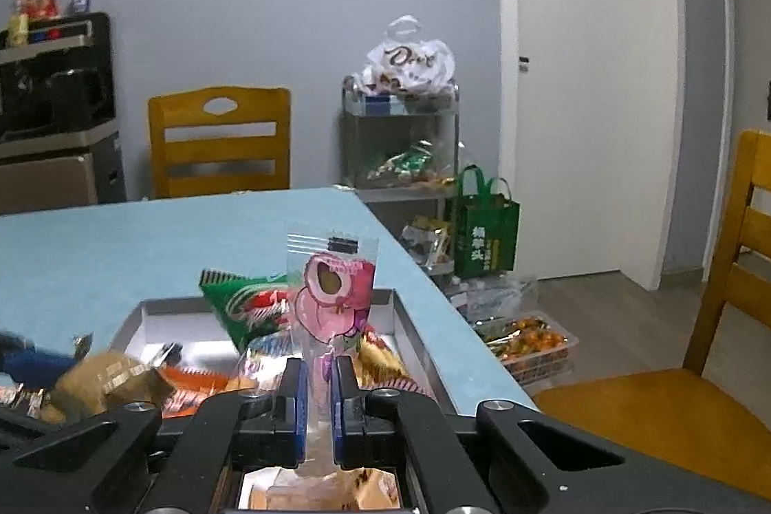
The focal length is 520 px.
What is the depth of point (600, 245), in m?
2.168
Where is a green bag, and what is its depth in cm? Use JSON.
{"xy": [487, 217], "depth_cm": 168.1}
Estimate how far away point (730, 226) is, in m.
0.732
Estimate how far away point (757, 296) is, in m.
0.675
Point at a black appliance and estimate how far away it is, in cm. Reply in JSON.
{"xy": [55, 80], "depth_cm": 134.4}
